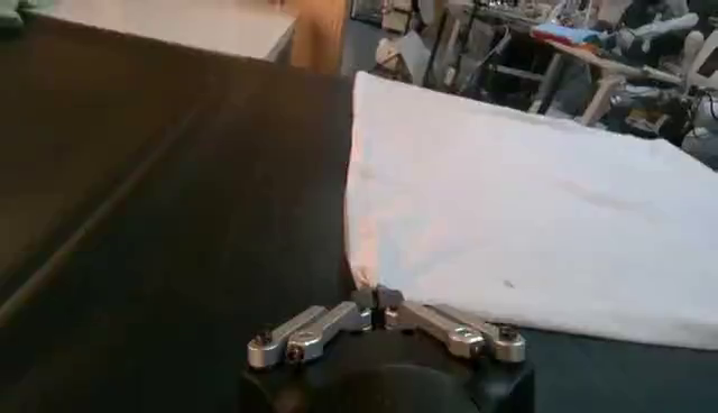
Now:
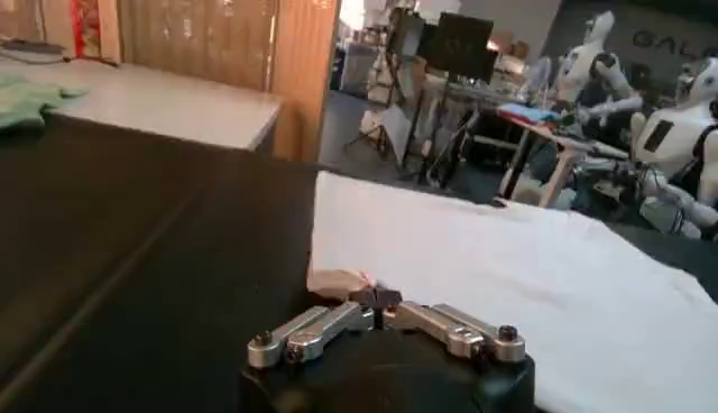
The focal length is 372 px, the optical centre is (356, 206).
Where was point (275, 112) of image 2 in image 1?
[292, 24]
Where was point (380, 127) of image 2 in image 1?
[398, 56]
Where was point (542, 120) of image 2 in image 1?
[584, 41]
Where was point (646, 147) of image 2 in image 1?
[700, 72]
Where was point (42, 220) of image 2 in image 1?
[25, 128]
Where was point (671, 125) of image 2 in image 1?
out of view
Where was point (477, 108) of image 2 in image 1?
[508, 29]
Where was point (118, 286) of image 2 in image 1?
[123, 205]
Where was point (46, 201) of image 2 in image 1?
[30, 107]
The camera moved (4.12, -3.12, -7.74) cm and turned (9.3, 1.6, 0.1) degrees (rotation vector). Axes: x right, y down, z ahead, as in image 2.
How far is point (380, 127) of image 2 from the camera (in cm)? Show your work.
In image 1: (398, 56)
Lens distortion: small
With the camera's turn undone = (398, 56) rotated by (-9.3, -1.6, -0.1) degrees = (385, 123)
Shift in x = 385 - 380 = 5 px, too small to triangulate
Depth ~ 400.7 cm
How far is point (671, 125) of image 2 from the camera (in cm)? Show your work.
In image 1: out of view, so can't triangulate
Depth ~ 187.8 cm
